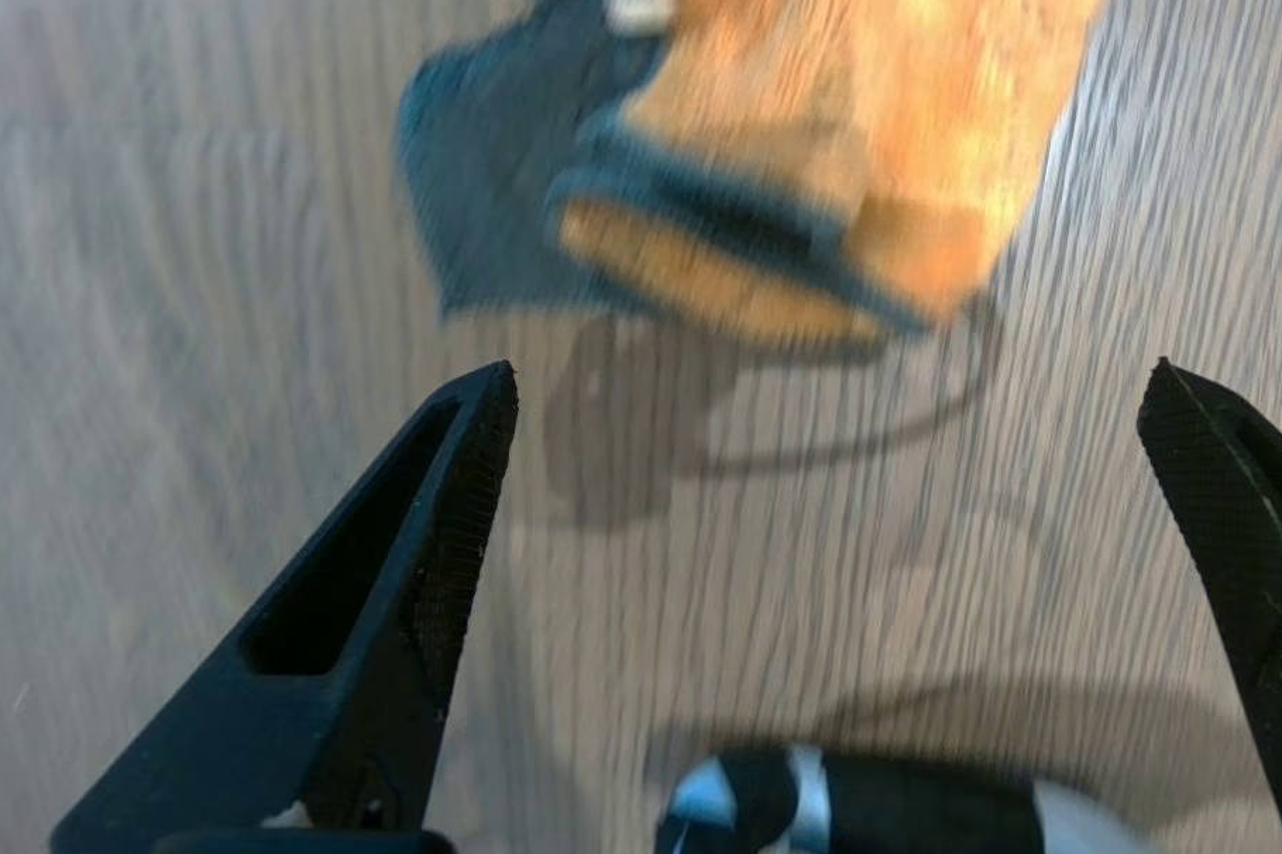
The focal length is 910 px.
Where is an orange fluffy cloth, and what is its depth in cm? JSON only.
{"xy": [794, 192], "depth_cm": 17.0}
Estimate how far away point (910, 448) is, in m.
0.263
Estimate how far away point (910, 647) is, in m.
0.290
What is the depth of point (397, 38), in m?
0.217
